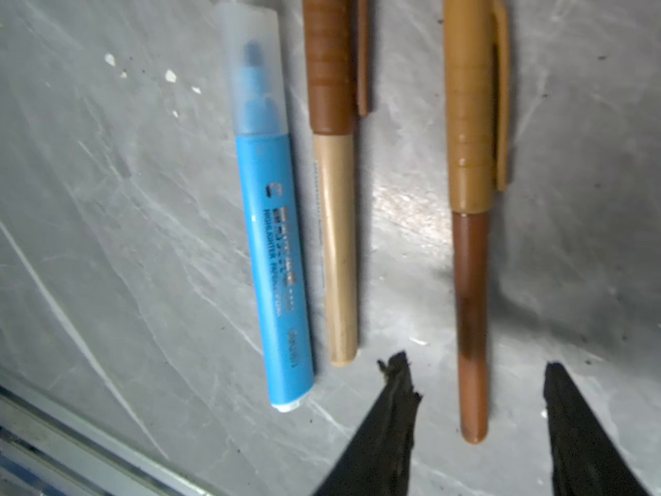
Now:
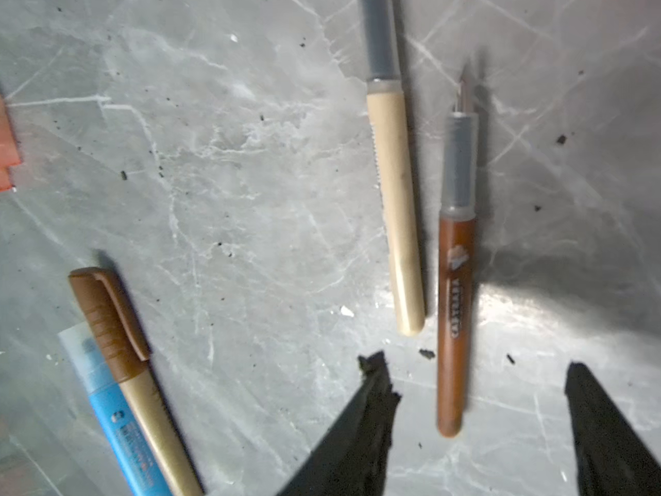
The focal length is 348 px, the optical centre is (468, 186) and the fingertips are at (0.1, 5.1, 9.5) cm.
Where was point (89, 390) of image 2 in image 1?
[241, 129]
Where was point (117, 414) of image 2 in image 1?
[270, 189]
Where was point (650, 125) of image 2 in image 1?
out of view
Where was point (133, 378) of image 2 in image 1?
[337, 137]
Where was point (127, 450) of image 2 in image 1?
[270, 249]
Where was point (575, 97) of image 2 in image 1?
out of view
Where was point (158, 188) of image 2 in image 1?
out of view
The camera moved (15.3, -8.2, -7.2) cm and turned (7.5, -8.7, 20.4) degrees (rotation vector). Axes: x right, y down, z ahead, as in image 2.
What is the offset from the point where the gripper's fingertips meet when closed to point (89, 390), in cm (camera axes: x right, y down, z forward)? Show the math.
Match in image 1: (241, 129)
Lens distortion: small
Corrected for the turn = (241, 129) rotated by (-7.5, 8.7, -20.4) degrees = (312, 244)
Parallax in x = 312 − 89 = 223 px
Pixels from centre = 312 − 468 = -156 px
Depth = (focal length × move right − pixels from centre × move ahead) ÷ parallax = (348 × 15.3 − (-156) × (-7.2)) ÷ 223 = (5324.4 − 1123.2) ÷ 223 = 4201.2 ÷ 223 = 18.8 cm
Right of the camera ≈ -20.6 cm
Down from the camera ≈ 10.3 cm
From the fingertips = (right, down, depth) − fingertips = (-20.6, 10.3, 18.8) − (0.1, 5.1, 9.5) = (-20.7, 5.2, 9.3) cm
Between the fingers? no
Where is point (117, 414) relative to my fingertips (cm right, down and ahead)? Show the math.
Match in image 1: (270, 189)
Lens distortion: small
Corrected for the turn = (270, 189) rotated by (-7.5, 8.7, -20.4) degrees = (351, 289)
Parallax in x = 351 − 117 = 234 px
Pixels from centre = 351 − 468 = -117 px
Depth = (focal length × move right − pixels from centre × move ahead) ÷ parallax = (348 × 15.3 − (-117) × (-7.2)) ÷ 234 = (5324.4 − 842.4) ÷ 234 = 4482 ÷ 234 = 19.2 cm
Right of the camera ≈ -19.5 cm
Down from the camera ≈ 11.8 cm
From the fingertips = (right, down, depth) − fingertips = (-19.5, 11.8, 19.2) − (0.1, 5.1, 9.5) = (-19.6, 6.7, 9.7) cm
Between the fingers? no
